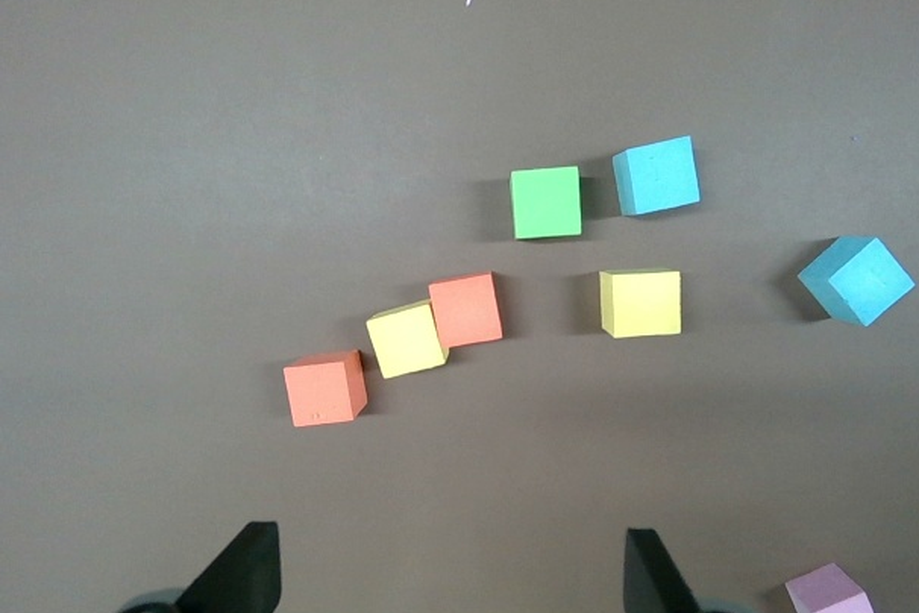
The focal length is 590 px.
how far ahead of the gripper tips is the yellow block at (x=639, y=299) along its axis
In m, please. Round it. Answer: 0.39 meters
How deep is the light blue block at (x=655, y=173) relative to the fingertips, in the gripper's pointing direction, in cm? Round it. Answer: 38 centimeters
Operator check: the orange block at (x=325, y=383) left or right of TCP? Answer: left
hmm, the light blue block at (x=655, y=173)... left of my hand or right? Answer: right
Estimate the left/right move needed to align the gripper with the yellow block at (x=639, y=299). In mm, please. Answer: right: 149 millimeters
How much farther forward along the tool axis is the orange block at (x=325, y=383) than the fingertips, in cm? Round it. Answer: 40 centimeters
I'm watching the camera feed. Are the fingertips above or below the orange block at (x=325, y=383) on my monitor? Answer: below
